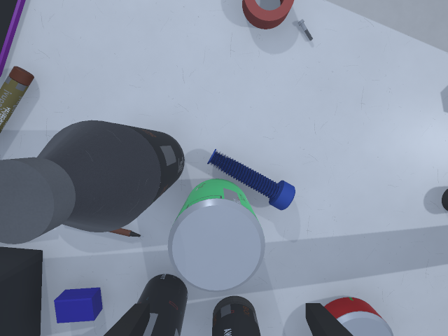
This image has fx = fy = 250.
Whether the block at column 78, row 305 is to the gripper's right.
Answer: nope
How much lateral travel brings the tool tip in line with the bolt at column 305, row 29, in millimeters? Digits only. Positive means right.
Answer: 86
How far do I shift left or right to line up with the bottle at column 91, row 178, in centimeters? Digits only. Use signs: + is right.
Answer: -6.2
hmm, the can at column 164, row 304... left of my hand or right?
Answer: left
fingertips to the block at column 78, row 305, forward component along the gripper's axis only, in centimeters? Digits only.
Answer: 14.0
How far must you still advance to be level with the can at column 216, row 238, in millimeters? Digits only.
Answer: 54
